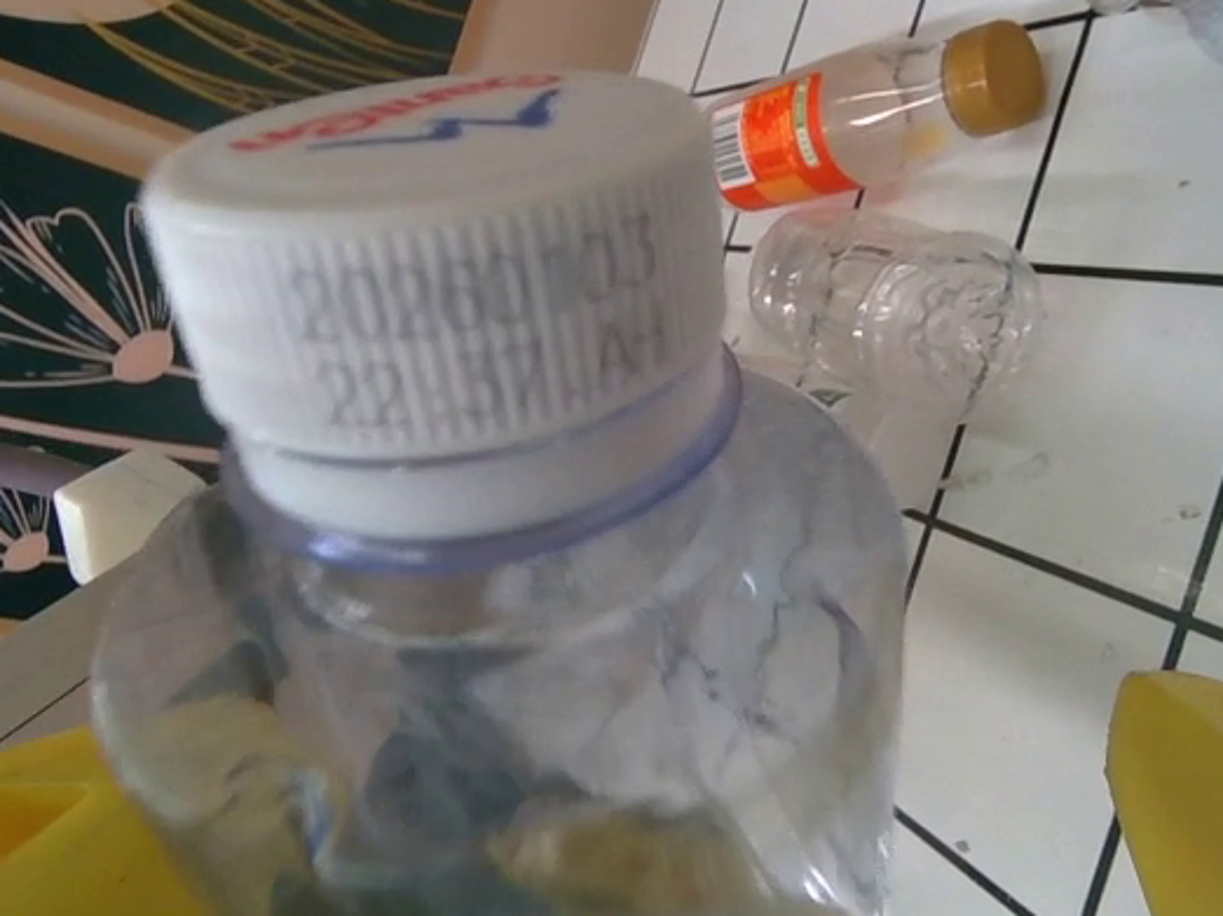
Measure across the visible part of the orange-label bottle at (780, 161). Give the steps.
Actual size ≈ 4.9 cm
Edges: (759, 95), (793, 202)
Size in the image = √((793 − 759)² + (202 − 95)²) = 112 px
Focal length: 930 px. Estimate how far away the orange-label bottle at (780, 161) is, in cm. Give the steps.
Depth = focal length × actual size ÷ size in the image = 930 × 4.9 ÷ 112 = 40.7 cm
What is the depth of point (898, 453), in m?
0.37
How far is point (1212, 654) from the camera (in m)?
0.25
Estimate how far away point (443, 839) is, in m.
0.07
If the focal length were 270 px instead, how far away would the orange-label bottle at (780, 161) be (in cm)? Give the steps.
Depth = focal length × actual size ÷ size in the image = 270 × 4.9 ÷ 112 = 11.8 cm
